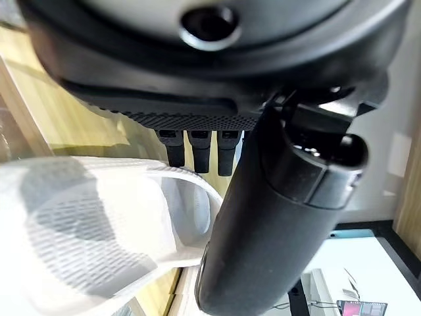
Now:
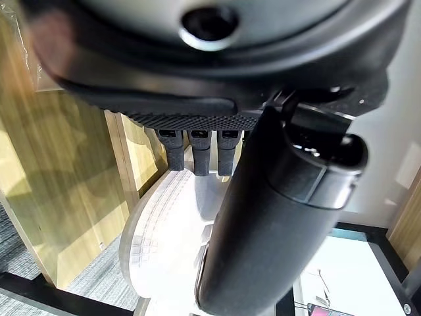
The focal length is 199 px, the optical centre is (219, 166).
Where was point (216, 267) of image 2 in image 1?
on the gripper
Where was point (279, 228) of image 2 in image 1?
on the gripper
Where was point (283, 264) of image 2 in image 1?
on the gripper
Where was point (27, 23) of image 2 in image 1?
on the gripper
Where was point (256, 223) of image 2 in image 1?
on the gripper
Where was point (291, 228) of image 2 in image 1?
on the gripper
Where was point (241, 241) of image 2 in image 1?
on the gripper
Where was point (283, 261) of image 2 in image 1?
on the gripper
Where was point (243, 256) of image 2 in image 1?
on the gripper
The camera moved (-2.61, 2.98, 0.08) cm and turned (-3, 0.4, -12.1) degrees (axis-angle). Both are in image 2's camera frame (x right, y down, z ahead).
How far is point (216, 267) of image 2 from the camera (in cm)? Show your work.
In image 1: it moves with the camera, so can't triangulate
Depth by eye: about 8.3 cm
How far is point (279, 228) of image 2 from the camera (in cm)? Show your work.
In image 1: it moves with the camera, so can't triangulate
Depth by eye: about 6.4 cm
